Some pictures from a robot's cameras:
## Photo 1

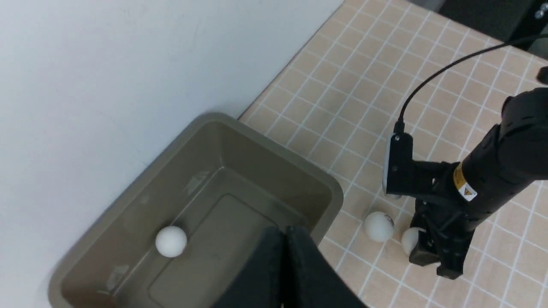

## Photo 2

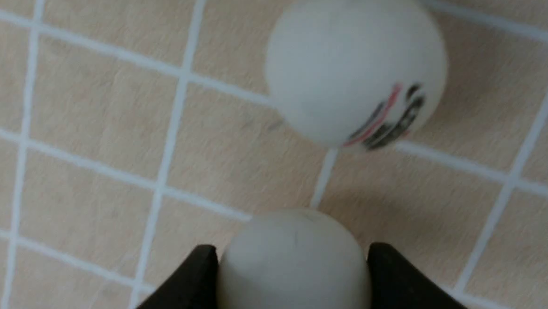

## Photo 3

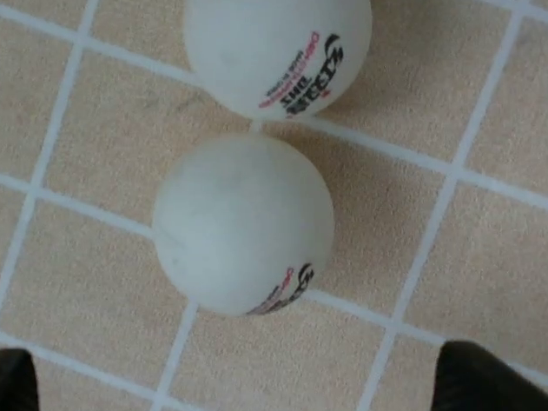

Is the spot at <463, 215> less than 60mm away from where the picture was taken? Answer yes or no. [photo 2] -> No.
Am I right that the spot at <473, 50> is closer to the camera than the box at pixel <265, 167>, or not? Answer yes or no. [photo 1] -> No.
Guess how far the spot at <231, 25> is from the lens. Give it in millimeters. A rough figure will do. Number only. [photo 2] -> 120
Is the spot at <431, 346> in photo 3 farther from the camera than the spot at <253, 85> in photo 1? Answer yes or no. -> No.
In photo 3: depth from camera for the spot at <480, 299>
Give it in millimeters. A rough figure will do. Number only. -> 194
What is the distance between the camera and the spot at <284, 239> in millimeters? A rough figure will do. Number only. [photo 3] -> 158
